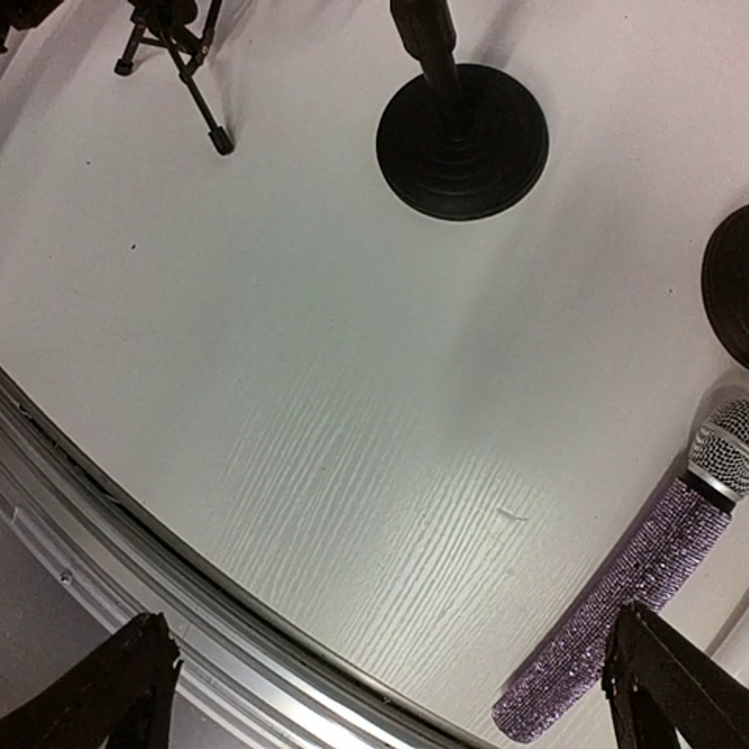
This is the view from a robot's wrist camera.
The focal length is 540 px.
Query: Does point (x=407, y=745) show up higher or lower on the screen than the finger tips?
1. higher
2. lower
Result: 2.
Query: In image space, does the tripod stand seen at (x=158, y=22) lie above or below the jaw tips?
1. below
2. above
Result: 2.
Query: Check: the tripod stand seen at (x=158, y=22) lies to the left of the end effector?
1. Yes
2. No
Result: 1.
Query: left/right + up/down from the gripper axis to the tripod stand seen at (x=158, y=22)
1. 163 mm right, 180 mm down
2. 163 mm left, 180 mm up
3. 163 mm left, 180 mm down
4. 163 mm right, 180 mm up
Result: 2.
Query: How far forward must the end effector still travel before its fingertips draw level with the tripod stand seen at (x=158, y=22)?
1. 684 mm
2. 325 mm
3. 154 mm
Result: 2.
